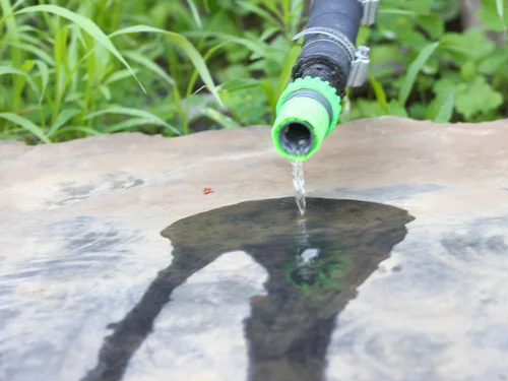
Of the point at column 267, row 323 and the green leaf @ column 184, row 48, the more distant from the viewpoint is the green leaf @ column 184, row 48.
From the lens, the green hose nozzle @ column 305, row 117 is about 21.9 inches away.
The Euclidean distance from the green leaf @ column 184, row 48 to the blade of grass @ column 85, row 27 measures 2.6 inches.
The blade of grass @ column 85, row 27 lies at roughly 27.9 inches from the camera.
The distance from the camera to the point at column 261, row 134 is 29.6 inches.
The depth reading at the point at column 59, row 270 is 21.9 inches.
